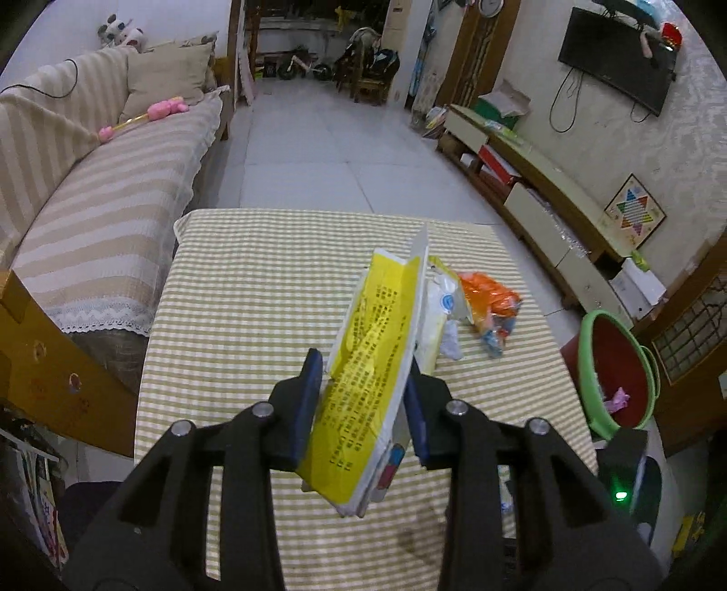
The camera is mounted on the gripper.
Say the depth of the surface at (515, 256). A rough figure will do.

roughly 1.3m

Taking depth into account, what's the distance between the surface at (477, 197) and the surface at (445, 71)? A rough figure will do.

roughly 1.6m

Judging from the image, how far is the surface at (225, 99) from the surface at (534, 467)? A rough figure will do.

roughly 1.7m

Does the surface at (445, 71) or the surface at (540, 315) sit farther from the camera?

the surface at (445, 71)

